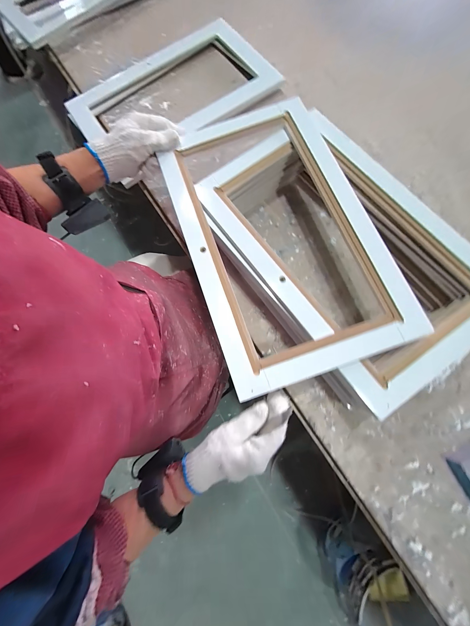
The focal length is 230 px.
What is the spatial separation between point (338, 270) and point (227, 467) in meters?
0.358

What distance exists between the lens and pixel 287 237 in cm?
44.3

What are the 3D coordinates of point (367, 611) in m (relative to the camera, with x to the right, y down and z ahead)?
(0.441, 0.996, 0.747)

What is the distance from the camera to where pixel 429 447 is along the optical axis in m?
0.340

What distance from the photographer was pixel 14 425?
0.391ft

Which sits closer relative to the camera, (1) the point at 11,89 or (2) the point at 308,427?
(2) the point at 308,427

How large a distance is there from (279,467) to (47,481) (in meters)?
1.156

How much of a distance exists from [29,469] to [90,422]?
0.035 m

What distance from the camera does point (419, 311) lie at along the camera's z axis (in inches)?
11.41

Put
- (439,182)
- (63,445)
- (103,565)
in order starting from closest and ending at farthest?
1. (63,445)
2. (103,565)
3. (439,182)

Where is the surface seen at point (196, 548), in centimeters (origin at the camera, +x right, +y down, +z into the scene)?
(-17.9, 110.0, 104.0)

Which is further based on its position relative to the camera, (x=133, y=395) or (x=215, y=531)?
(x=215, y=531)

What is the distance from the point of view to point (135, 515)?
269mm

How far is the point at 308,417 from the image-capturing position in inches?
14.12

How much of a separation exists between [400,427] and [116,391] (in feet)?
1.316

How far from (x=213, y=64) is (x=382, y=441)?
2.873 ft

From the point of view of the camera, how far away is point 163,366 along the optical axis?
12.75 inches

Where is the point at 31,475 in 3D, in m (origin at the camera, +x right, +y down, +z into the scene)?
(-0.108, 0.087, 0.118)

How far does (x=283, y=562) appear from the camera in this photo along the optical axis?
0.962 metres

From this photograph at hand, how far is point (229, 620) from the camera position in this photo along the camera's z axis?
2.967 ft

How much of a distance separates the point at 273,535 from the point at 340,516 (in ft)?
1.110

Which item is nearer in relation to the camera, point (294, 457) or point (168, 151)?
point (168, 151)

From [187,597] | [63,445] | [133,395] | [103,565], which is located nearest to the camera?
[63,445]
